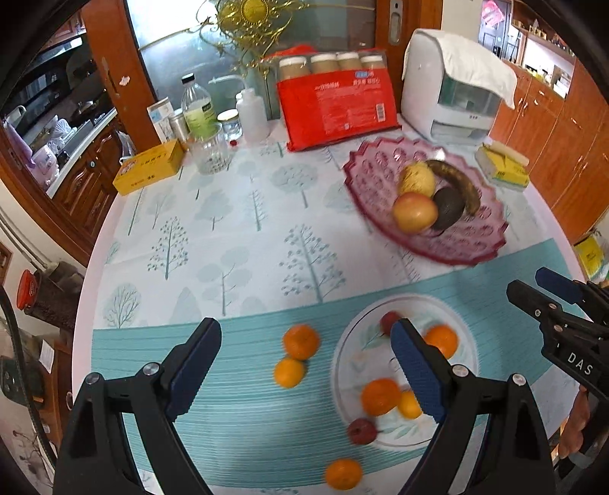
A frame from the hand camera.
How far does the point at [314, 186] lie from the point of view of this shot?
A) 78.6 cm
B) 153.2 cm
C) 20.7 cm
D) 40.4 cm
D
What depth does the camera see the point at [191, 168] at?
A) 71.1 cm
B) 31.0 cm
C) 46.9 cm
C
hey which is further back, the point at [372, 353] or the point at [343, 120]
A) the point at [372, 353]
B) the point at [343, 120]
B
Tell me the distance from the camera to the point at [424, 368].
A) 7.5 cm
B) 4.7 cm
A
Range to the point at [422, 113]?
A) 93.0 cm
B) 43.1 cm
B
